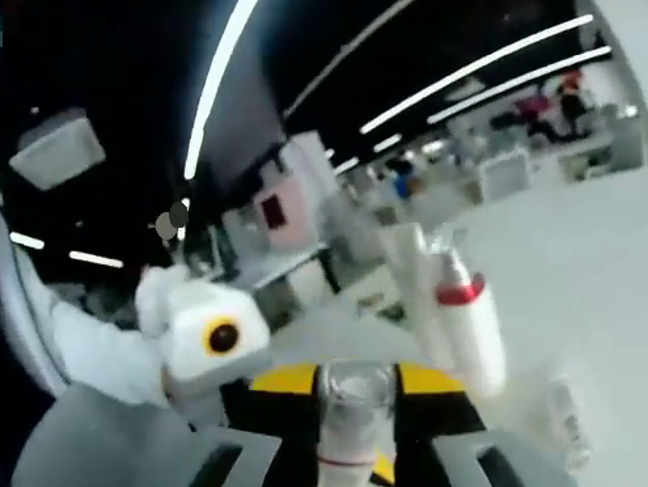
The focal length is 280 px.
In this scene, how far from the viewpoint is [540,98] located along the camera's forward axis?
2.716 metres

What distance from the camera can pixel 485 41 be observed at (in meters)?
2.588

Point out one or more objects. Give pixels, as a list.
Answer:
- clear cap (355, 399)

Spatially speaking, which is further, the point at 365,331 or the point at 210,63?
the point at 210,63

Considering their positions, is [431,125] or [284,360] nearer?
[284,360]

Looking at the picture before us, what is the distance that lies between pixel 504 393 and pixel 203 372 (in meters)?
0.261

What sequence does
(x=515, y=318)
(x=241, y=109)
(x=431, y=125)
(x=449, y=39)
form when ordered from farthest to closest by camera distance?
(x=431, y=125) → (x=449, y=39) → (x=241, y=109) → (x=515, y=318)

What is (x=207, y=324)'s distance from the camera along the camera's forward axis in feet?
0.489

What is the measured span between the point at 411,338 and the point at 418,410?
33.9 centimetres

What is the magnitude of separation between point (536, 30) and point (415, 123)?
2.637 metres

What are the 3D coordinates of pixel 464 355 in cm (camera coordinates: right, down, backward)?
(11.9, 9.9, -20.6)

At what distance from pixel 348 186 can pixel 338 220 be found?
0.615 meters

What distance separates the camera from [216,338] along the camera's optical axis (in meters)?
0.152

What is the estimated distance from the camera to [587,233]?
0.366m

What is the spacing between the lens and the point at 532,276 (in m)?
0.365

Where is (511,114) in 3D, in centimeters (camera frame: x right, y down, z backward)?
(264.9, -187.6, -303.3)

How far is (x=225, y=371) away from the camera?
0.163 meters

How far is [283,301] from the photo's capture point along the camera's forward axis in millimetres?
2274
